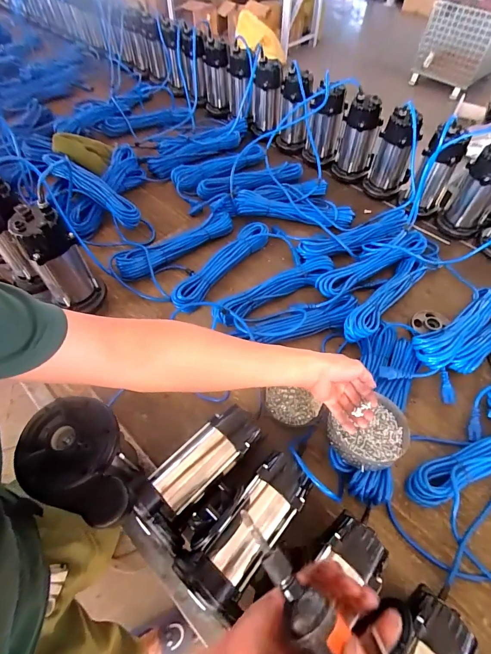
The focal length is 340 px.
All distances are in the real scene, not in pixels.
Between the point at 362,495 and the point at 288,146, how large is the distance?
1.15 m

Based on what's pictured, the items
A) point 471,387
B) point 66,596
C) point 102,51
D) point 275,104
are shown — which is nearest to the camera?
point 66,596

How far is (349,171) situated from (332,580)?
3.798 ft

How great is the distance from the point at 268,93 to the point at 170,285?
78.8 cm

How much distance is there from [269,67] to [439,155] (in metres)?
0.61

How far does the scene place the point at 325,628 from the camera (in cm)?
26.2

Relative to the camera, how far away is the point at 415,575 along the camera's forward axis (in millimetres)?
559

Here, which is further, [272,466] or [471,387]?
[471,387]

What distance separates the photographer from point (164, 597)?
1.20m

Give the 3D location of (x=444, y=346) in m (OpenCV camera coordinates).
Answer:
(0.401, 0.039, 0.693)

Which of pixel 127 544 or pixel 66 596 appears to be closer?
pixel 66 596

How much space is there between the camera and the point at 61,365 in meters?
0.34

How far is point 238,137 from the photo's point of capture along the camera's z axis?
1.27 metres

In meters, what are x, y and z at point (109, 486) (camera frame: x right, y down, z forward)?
(-0.160, 0.188, 0.407)

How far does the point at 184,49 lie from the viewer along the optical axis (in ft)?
4.33

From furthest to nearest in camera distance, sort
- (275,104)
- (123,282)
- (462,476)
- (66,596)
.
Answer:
(275,104)
(123,282)
(462,476)
(66,596)

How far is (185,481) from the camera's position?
1.801 ft

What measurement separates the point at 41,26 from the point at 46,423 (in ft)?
8.69

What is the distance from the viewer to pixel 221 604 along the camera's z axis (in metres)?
0.40

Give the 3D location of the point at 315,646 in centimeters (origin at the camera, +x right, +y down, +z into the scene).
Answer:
(5.3, 24.1, 26.0)

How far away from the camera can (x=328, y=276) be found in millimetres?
850

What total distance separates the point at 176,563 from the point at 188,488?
0.10 meters

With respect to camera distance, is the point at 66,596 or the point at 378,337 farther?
the point at 378,337
